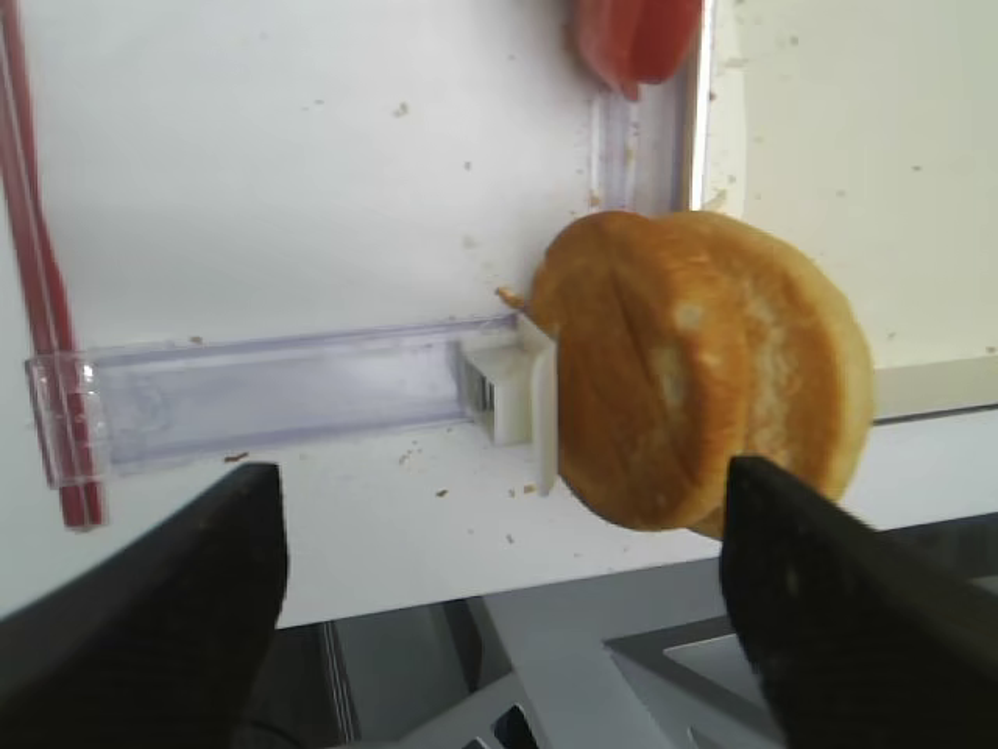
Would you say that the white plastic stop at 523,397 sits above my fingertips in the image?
yes
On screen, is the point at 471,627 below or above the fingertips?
below
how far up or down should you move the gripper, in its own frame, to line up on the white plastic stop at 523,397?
down 0.8 inches
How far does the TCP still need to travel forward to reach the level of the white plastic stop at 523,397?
3.4 inches
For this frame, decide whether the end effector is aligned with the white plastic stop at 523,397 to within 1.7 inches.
yes
